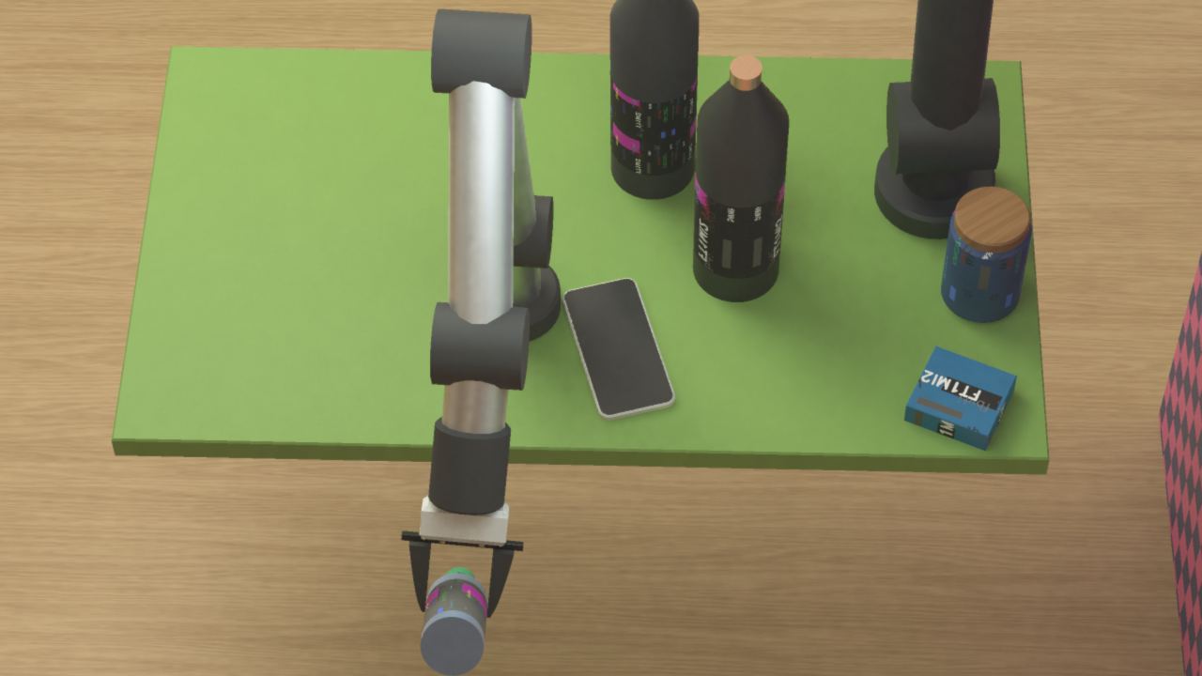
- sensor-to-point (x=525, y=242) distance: 2.83 meters.
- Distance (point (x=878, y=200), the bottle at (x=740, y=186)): 0.26 meters.
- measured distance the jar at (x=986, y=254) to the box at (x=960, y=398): 0.14 meters.
